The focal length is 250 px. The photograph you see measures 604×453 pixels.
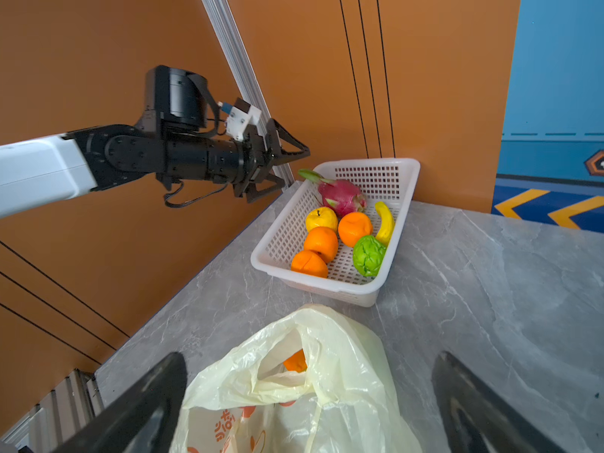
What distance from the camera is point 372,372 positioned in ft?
0.70

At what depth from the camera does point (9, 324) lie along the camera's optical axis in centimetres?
51.1

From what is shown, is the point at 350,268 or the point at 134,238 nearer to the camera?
the point at 350,268

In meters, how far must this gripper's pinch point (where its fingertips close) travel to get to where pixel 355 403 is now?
0.15

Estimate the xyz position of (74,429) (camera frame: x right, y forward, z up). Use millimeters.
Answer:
(-420, 488, -350)

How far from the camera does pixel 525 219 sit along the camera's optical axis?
19.67 inches

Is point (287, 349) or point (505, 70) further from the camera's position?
point (505, 70)

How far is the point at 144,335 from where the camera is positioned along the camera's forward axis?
0.60m

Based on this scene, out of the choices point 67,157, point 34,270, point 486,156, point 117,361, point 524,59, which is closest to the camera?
point 67,157

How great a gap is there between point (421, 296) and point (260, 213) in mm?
580

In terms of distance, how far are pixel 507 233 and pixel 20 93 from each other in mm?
921

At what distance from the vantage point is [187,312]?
611 mm

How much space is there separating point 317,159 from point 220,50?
38.1 cm

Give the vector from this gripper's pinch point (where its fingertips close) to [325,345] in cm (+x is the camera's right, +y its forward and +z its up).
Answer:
(1.9, 14.1, -5.4)

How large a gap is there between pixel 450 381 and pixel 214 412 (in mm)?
334

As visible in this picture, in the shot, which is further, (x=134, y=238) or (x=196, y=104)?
(x=134, y=238)

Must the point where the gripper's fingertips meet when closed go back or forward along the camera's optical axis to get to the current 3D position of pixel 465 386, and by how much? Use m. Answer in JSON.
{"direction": "back", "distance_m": 0.020}

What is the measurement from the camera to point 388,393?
0.695ft

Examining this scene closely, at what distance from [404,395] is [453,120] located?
0.45 meters

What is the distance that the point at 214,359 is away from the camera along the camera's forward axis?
0.50 m

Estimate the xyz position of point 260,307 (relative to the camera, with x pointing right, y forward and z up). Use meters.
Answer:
(-0.087, 0.547, -0.159)

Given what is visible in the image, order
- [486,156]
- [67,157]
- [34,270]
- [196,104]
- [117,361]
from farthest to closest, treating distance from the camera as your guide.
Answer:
[117,361] → [34,270] → [486,156] → [196,104] → [67,157]

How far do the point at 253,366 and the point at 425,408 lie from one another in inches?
9.55

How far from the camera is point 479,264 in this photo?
449mm

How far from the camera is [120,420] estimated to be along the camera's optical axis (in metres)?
0.07

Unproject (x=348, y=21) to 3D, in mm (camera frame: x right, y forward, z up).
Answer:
(91, 486, 374)

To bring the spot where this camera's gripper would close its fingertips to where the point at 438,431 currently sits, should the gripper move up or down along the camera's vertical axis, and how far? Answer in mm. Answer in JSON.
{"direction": "down", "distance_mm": 187}
